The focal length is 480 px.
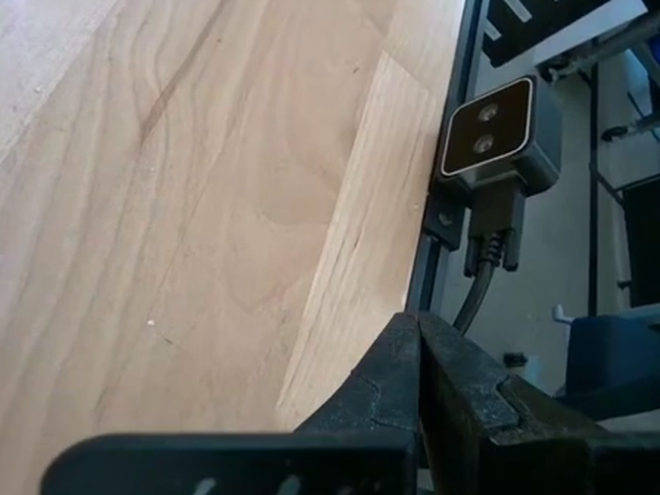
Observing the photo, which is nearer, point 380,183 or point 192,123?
point 192,123

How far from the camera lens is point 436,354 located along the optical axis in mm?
79

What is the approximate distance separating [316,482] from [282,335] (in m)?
0.123

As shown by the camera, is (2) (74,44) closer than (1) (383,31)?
Yes

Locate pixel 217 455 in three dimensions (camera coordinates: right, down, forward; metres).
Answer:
(-0.008, 0.015, 0.035)

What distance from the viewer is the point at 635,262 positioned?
2.015 meters

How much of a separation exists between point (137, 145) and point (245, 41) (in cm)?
6.2

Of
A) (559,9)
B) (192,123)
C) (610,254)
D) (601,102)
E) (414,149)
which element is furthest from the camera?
(601,102)

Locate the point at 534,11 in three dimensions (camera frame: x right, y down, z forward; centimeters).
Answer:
(24.7, -28.5, 55.8)

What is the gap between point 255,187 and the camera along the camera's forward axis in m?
0.166

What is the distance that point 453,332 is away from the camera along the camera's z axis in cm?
9.1

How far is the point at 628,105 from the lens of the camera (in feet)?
8.322

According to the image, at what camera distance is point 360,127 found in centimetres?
20.3

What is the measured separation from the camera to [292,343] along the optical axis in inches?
6.25

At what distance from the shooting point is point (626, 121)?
2461mm

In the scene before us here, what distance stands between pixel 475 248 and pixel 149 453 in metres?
0.174

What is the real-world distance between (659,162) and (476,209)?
9.972 feet

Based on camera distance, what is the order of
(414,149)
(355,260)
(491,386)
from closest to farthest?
(491,386), (355,260), (414,149)

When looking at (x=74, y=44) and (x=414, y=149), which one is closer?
(x=74, y=44)

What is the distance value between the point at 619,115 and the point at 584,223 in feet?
2.887

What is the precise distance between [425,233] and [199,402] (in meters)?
0.120

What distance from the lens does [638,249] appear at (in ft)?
6.668

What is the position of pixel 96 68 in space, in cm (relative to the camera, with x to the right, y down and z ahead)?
(-6.7, -5.2, 14.4)
